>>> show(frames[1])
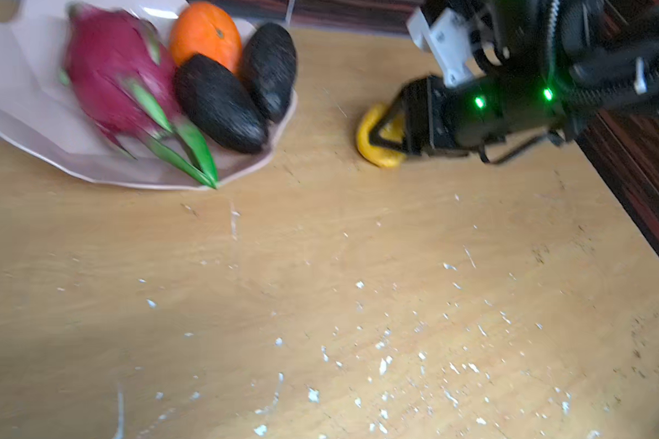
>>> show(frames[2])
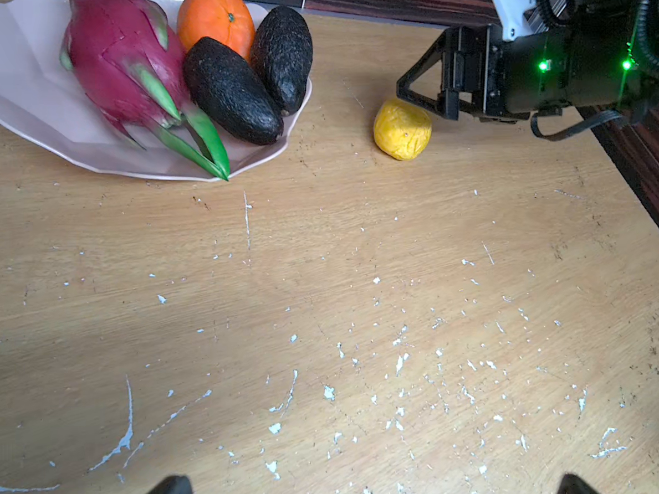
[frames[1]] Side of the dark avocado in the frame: left.
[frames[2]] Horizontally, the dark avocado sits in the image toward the left.
